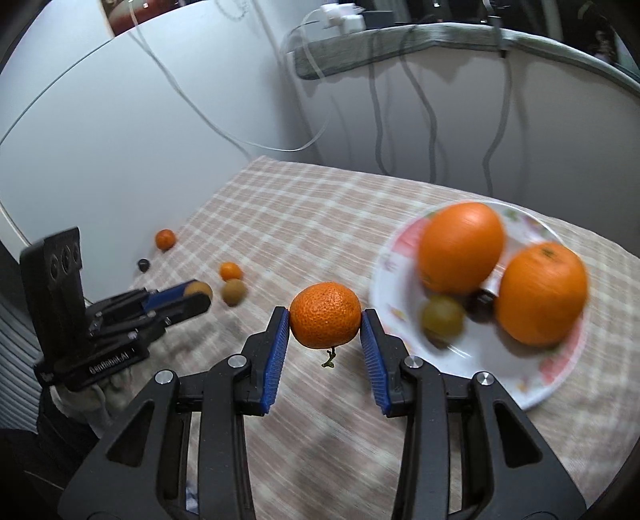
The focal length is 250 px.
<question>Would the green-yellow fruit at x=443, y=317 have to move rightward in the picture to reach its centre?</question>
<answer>No</answer>
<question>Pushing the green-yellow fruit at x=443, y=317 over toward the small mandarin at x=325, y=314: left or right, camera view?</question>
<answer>Left</answer>
